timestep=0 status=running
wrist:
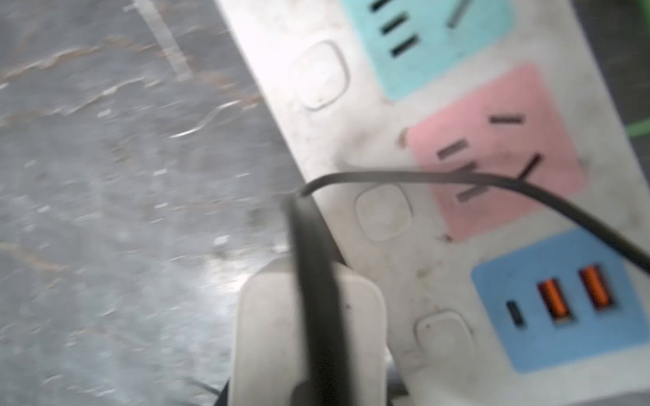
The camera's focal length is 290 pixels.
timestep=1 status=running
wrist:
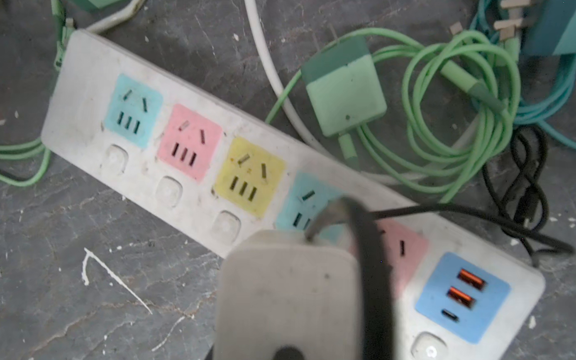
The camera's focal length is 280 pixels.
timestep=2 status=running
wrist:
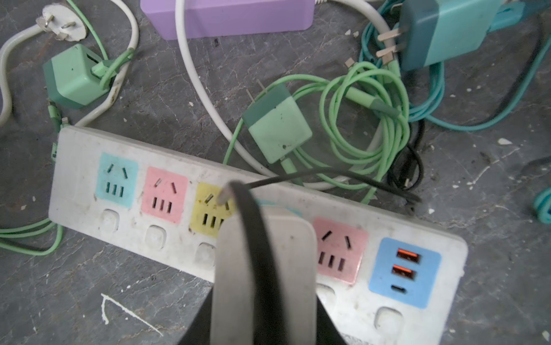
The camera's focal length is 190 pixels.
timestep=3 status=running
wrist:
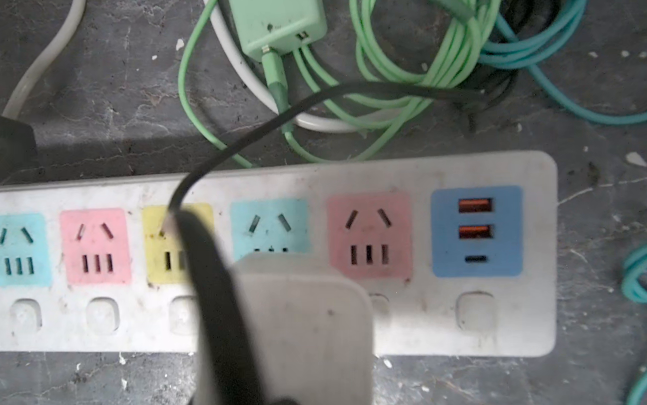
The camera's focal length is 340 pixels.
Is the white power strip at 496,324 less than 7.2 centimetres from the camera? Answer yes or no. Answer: no
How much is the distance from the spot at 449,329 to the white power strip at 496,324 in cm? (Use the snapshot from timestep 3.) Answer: 1.9 centimetres
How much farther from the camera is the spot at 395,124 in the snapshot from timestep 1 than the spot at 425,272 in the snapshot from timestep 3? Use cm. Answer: 4.2 centimetres
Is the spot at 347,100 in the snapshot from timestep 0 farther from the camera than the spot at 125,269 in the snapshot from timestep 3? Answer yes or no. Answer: no
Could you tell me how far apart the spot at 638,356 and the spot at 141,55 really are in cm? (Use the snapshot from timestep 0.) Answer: 22.3 centimetres
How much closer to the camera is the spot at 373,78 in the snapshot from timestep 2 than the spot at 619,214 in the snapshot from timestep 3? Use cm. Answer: 3.2 centimetres
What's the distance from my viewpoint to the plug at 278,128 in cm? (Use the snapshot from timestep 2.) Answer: 14.8 centimetres
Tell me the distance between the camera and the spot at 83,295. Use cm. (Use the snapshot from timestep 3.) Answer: 15.0 centimetres
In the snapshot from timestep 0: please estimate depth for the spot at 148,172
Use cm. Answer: 13.2 centimetres
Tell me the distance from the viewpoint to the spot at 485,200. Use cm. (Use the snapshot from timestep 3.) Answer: 14.4 centimetres
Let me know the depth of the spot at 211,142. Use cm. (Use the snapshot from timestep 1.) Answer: 16.6 centimetres
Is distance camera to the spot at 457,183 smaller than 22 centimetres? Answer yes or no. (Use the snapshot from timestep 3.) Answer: yes
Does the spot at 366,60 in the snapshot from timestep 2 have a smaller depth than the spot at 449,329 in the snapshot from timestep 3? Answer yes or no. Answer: no
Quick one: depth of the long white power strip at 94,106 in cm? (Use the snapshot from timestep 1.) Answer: 17.9 centimetres
